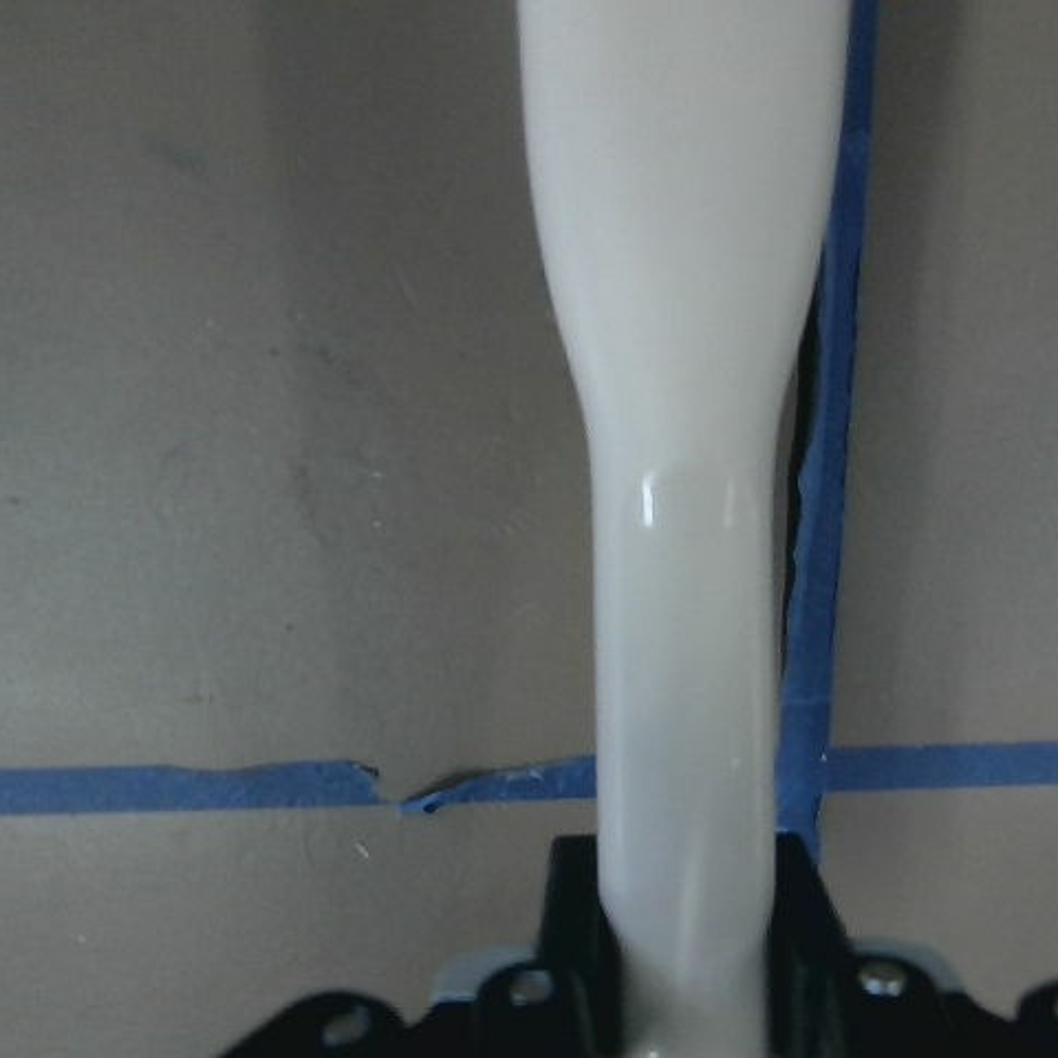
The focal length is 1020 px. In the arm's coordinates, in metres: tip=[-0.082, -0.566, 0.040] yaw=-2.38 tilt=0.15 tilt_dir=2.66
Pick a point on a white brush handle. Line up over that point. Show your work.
White brush handle: pixel (677, 115)
Going straight down, the gripper lands at: (679, 905)
Offset right in the picture ≈ -0.002 m
Offset up in the picture ≈ 0.112 m
Picture right, in the arm's axes = (cos(yaw), sin(yaw)) = (cos(-2.38), sin(-2.38)) = (-0.724, -0.690)
Picture up, in the arm's axes = (-sin(yaw), cos(yaw)) = (0.690, -0.724)
Move = offset right × picture right + offset up × picture up = -0.002 × (-0.724, -0.690) + 0.112 × (0.690, -0.724) = (0.079, -0.080) m
Goal = tip + move = (-0.082, -0.566) + (0.079, -0.080) = (-0.003, -0.646) m
Length of the move = √(0.079² + (-0.080)²) = 0.112 m
Lined up before moving (within 0.02 m)? 0.112 ≥ 0.02, so no
